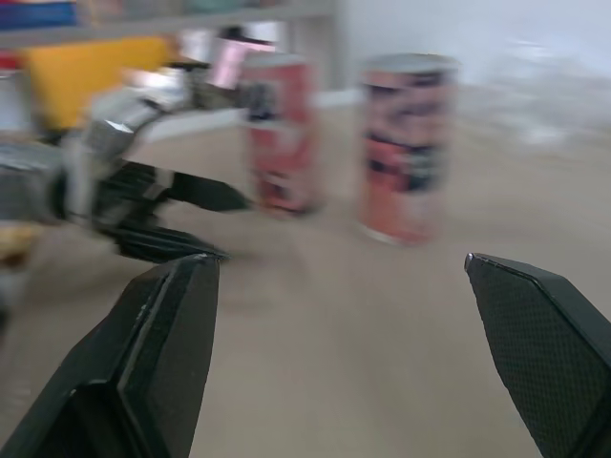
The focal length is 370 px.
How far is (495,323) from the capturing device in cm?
8.8

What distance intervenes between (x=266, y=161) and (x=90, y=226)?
0.156 meters

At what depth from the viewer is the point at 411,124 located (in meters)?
0.267

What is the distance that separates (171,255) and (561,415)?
0.253 metres

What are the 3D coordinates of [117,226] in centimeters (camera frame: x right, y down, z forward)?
(-13.7, -0.4, 27.2)

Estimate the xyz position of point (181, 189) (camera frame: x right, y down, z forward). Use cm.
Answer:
(-10.7, -3.6, 32.3)

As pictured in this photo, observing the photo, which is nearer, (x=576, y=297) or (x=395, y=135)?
(x=576, y=297)

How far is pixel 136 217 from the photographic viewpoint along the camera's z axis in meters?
0.287

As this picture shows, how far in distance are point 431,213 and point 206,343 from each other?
26.6 cm

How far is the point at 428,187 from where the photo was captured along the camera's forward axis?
29.7 cm

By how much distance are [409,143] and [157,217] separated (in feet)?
0.694

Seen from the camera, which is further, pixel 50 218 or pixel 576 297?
pixel 50 218

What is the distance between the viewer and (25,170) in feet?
0.886

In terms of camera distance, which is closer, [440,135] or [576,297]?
[576,297]

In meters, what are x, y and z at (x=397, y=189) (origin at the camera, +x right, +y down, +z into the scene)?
(0.073, -0.033, 0.296)

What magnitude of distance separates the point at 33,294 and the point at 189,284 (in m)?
0.308

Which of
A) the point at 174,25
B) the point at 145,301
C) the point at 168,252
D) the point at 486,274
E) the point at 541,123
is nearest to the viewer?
the point at 145,301

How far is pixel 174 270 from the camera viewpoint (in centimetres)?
7.6

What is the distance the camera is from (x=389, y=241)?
327 mm

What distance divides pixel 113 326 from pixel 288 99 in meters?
0.284

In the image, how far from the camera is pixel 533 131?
0.459 metres

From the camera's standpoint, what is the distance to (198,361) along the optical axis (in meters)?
0.080

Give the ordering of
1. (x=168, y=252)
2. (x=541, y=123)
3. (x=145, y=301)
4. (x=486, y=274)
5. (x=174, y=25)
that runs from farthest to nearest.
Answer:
(x=174, y=25)
(x=541, y=123)
(x=168, y=252)
(x=486, y=274)
(x=145, y=301)
